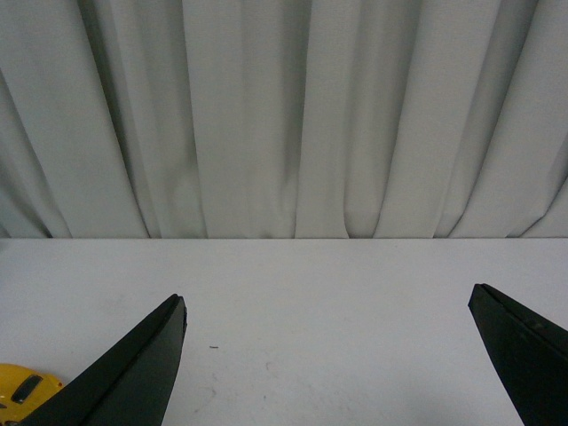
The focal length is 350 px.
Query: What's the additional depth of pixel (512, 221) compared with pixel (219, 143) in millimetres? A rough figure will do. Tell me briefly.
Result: Measured from the camera, pixel (512, 221) sits behind pixel (219, 143) by 89 mm.
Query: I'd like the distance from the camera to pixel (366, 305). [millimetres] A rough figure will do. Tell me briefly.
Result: The distance from the camera to pixel (366, 305) is 463 mm.
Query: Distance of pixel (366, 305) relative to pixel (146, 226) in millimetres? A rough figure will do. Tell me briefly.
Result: The real-world distance between pixel (146, 226) and pixel (366, 305) is approximately 373 mm.
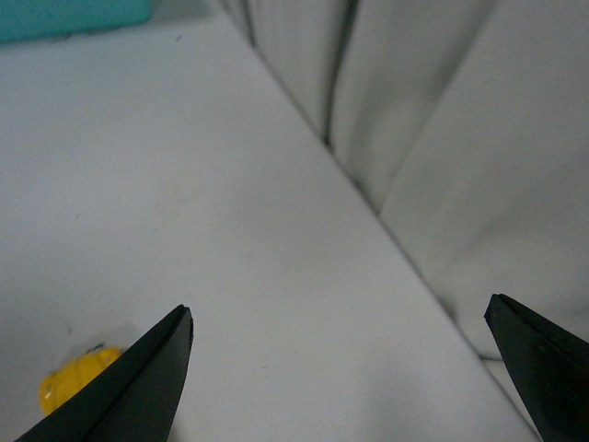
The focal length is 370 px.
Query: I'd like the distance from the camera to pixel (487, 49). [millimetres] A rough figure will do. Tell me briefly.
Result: The distance from the camera to pixel (487, 49) is 145 mm.
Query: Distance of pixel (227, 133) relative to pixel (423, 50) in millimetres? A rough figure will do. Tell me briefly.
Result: The real-world distance between pixel (423, 50) and pixel (227, 133) is approximately 236 mm.
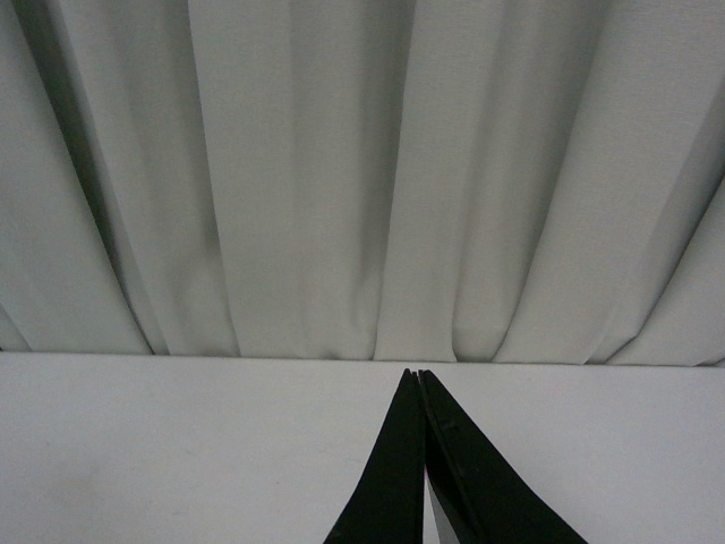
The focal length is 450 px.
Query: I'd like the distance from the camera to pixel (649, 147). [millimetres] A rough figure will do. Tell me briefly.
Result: The distance from the camera to pixel (649, 147) is 306 mm.
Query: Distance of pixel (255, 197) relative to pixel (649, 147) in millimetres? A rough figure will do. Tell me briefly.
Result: The real-world distance between pixel (649, 147) and pixel (255, 197) is approximately 284 mm.
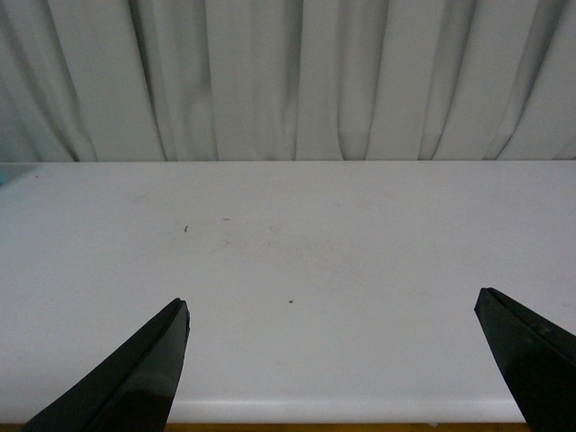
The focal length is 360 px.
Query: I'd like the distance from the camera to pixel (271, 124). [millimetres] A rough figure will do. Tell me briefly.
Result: The distance from the camera to pixel (271, 124) is 638 mm.
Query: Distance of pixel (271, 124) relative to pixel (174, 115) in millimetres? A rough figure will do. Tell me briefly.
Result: The real-world distance between pixel (174, 115) and pixel (271, 124) is approximately 173 mm.
